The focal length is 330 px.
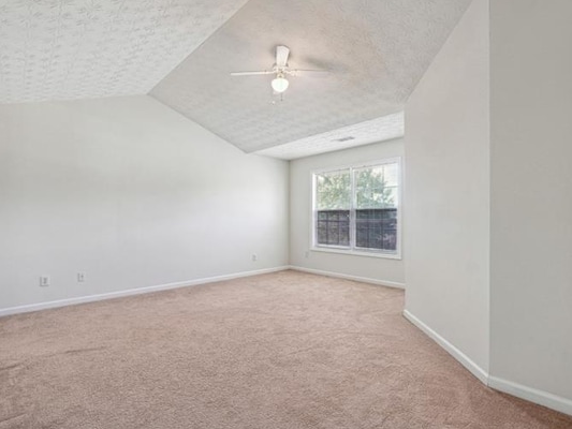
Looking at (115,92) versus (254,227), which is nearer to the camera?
(115,92)

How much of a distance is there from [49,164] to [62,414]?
3405 mm

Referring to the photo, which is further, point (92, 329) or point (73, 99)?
point (73, 99)

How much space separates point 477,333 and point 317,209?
4.55 metres

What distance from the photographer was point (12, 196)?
154 inches

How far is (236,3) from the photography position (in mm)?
3035

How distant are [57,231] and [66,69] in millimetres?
2086

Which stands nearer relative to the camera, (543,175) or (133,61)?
(543,175)

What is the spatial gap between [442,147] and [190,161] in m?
4.03

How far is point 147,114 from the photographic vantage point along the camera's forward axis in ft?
16.8

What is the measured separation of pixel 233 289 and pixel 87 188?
2.60m

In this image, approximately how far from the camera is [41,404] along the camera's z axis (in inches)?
79.2

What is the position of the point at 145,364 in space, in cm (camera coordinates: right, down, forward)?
(-112, 119, 260)

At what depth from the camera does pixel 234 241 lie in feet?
20.5

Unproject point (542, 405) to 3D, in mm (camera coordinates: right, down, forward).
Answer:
(1550, 1161, 2077)

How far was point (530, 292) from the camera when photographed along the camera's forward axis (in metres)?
2.13

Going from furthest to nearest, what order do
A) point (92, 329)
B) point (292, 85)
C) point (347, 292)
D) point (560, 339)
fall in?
point (347, 292) → point (292, 85) → point (92, 329) → point (560, 339)

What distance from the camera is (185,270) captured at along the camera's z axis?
5.51m

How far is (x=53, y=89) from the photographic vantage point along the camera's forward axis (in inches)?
147

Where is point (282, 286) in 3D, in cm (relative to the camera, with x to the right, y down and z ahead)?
(-6, 120, 552)

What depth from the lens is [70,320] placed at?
12.1ft

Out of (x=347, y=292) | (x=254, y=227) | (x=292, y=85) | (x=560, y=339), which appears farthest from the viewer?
(x=254, y=227)

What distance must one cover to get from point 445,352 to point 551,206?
147 cm
